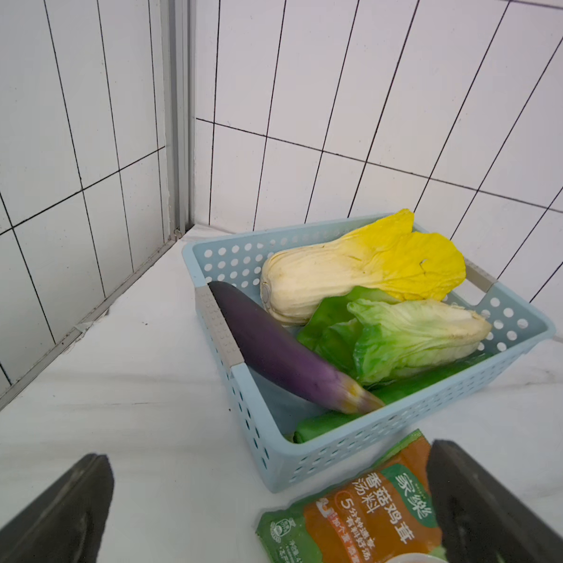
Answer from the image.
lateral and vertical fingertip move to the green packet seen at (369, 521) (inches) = right 3, then down 6
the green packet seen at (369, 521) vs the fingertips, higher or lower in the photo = lower
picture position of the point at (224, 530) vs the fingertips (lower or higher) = lower
